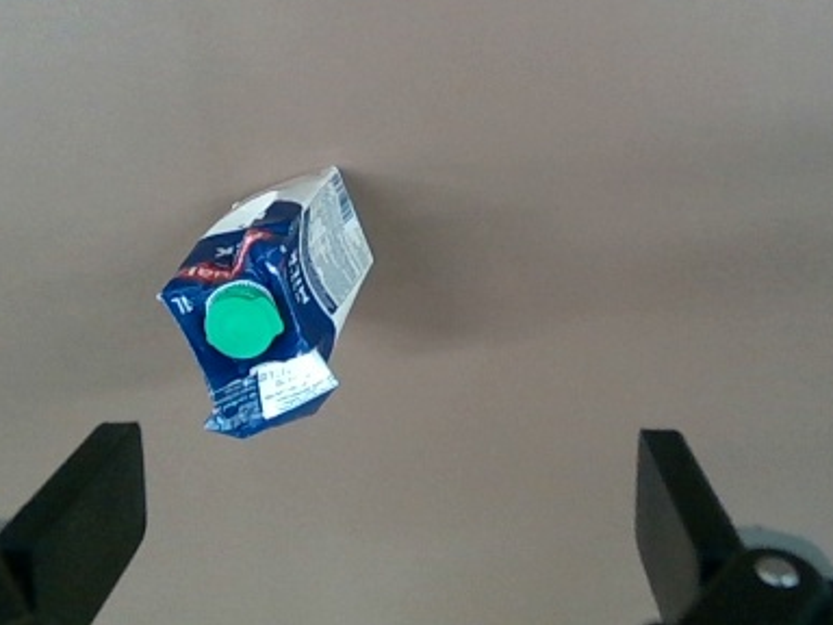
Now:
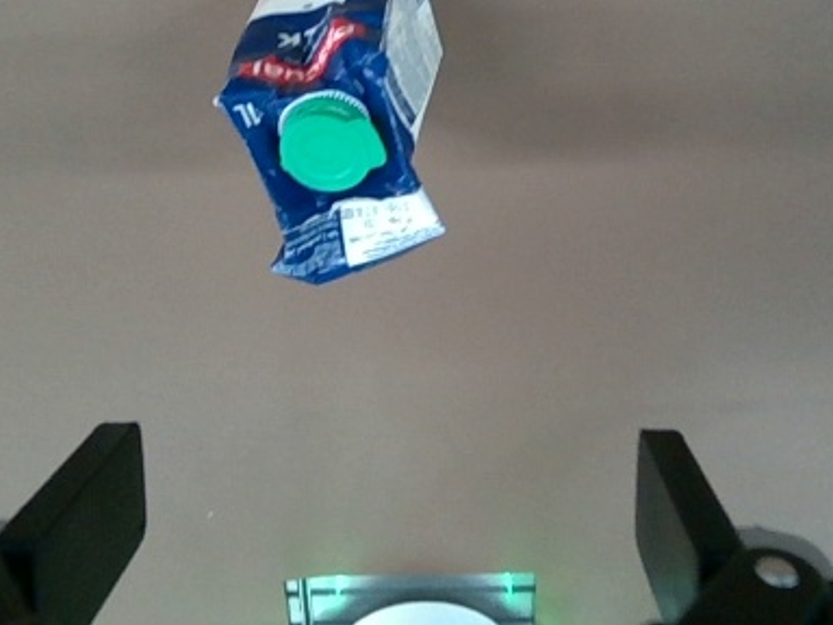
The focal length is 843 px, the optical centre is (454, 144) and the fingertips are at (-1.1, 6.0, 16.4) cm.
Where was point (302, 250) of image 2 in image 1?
[227, 408]
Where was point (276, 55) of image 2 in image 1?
[209, 262]
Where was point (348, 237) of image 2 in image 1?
[264, 396]
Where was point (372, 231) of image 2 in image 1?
[281, 388]
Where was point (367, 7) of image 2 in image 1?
[279, 220]
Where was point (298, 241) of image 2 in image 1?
[223, 401]
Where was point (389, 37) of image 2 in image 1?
[308, 245]
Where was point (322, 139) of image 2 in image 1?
[235, 317]
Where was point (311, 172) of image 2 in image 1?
[230, 344]
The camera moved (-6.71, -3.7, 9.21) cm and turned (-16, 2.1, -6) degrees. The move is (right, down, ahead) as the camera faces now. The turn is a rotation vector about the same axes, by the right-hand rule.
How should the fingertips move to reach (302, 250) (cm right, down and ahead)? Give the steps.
Same point in image 1: (227, 408)
Lens distortion: small
Without the rotation = (227, 408) rotated by (16, -2.1, 6) degrees = (190, 141)
Parallax in x = 190 - 302 = -112 px
Pixels from centre = 190 - 454 = -264 px
Depth = (focal length · move right - pixels from centre · move ahead) / parallax = (843 · (-6.71) - (-264) · 9.21) / (-112) = (-5656.53 - (-2431.44)) / (-112) = -3225.09 / (-112) = 28.8 cm
Right of the camera = (x - centre x) · depth / focal length = (302 - 454) · 28.8 / 843 = -5.2 cm
Down from the camera = (y - centre y) · depth / focal length = (250 - 144) · 28.8 / 843 = 3.6 cm
From the fingertips = (right, down, depth) - fingertips = (-5.2, 3.6, 28.8) - (-1.1, 6.0, 16.4) = (-4.1, -2.4, 12.4) cm
Would the fingertips close on that exact spot? no
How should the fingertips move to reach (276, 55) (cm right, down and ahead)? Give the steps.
Same point in image 1: (209, 262)
Lens distortion: small
Without the rotation = (209, 262) rotated by (16, -2.1, 6) degrees = (175, -3)
Parallax in x = 175 - 276 = -101 px
Pixels from centre = 175 - 454 = -279 px
Depth = (focal length · move right - pixels from centre · move ahead) / parallax = (843 · (-6.71) - (-279) · 9.21) / (-101) = (-5656.53 - (-2569.59)) / (-101) = -3086.94 / (-101) = 30.6 cm
Right of the camera = (x - centre x) · depth / focal length = (276 - 454) · 30.6 / 843 = -6.5 cm
Down from the camera = (y - centre y) · depth / focal length = (55 - 144) · 30.6 / 843 = -3.2 cm
From the fingertips = (right, down, depth) - fingertips = (-6.5, -3.2, 30.6) - (-1.1, 6.0, 16.4) = (-5.4, -9.2, 14.2) cm
Would the fingertips close on that exact spot? no
